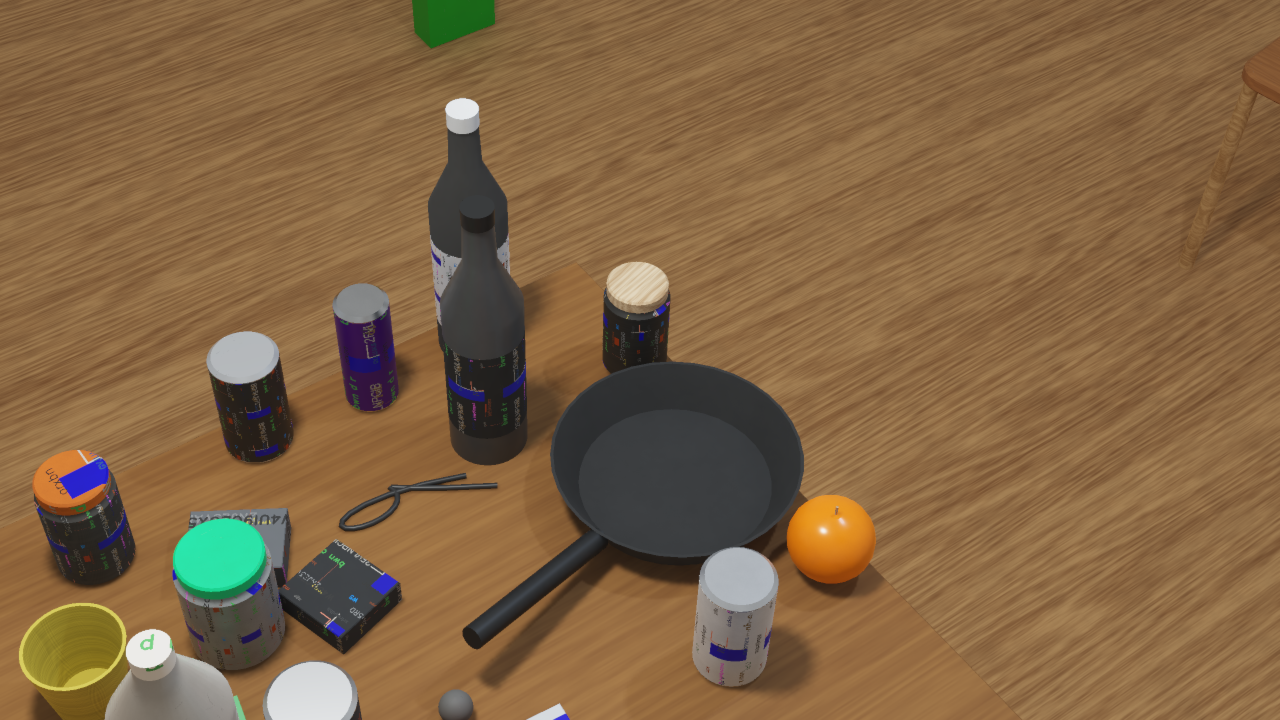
If you stretched a string from the ball @ (455,705) straight to point (570,229), how long would it be? Roughly is fine. Say it as you would aloud.
Answer:
one hundred ninety centimetres
How much more remote from the camera is the jar @ (635,316) than the ball @ (455,705)? Roughly is fine. Say it as you would aloud.
Answer:
twenty-two centimetres
What's the depth of the bottle @ (484,345) in this frame? Roughly is fine. Say it as you would aloud.
Answer:
one hundred fifty-one centimetres
Which would the camera see as farther away: point (734,359) or point (562,554)?
Answer:
point (734,359)
What distance is point (332,369) from the camera at? Roughly is fine. Say it as you would aloud.
Answer:
two hundred ninety-seven centimetres
